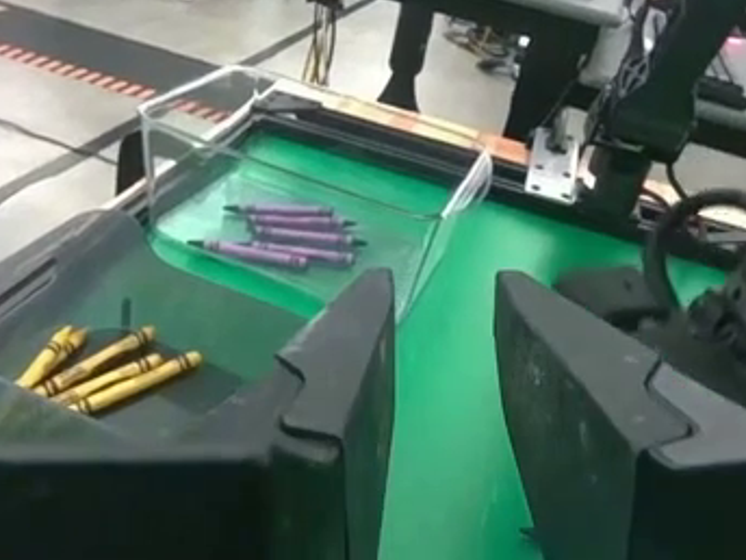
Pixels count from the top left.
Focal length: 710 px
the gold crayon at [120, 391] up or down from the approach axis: down
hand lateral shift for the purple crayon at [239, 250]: 0.120 meters left
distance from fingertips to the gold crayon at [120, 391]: 0.329 meters
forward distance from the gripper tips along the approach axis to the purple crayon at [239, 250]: 0.384 meters
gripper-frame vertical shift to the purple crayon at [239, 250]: 0.178 meters down
